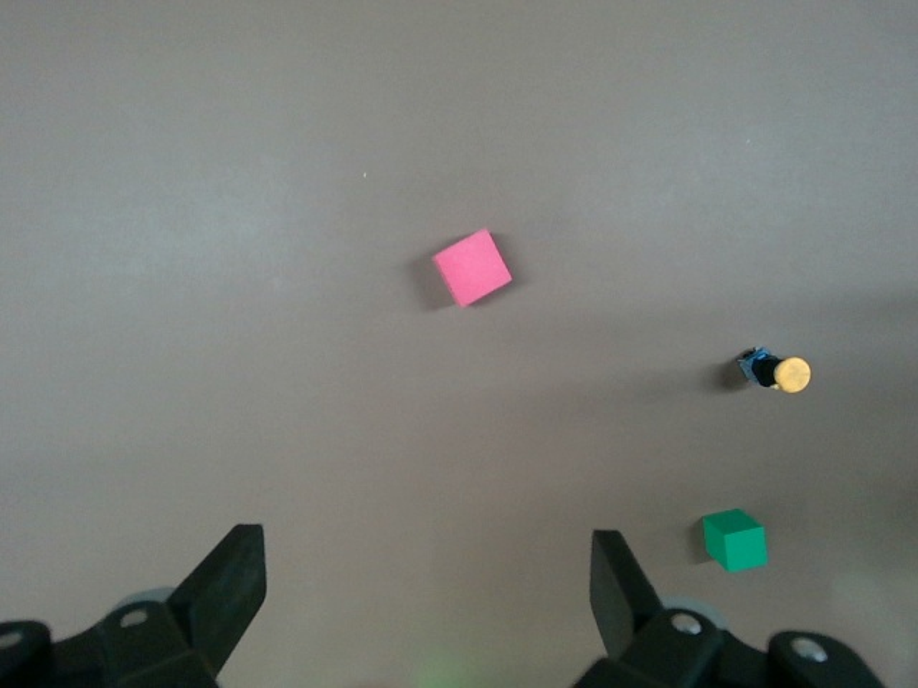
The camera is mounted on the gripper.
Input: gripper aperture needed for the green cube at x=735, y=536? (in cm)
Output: From the image, the width of the green cube at x=735, y=536 is estimated at 6.9 cm.
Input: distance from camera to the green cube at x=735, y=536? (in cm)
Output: From the viewpoint of this photo, the green cube at x=735, y=536 is 64.4 cm away.
